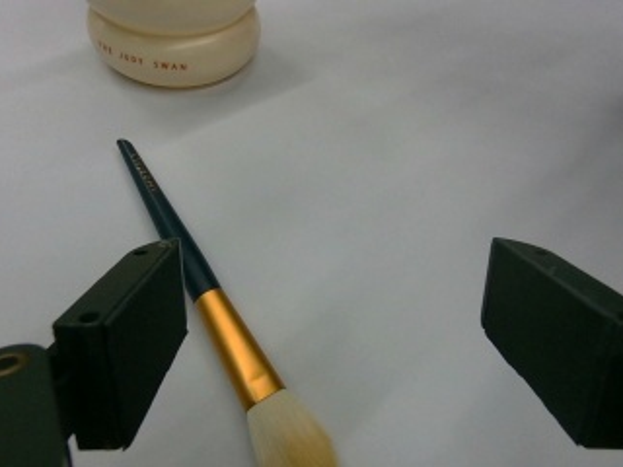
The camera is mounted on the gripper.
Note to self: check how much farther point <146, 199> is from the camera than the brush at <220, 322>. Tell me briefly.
The difference in camera distance, point <146, 199> minus the brush at <220, 322>, is 3.5 cm.

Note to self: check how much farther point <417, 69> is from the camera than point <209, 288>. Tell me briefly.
The difference in camera distance, point <417, 69> minus point <209, 288>, is 13.9 cm.

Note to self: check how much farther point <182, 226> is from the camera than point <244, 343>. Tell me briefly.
The difference in camera distance, point <182, 226> minus point <244, 343>, is 3.0 cm.

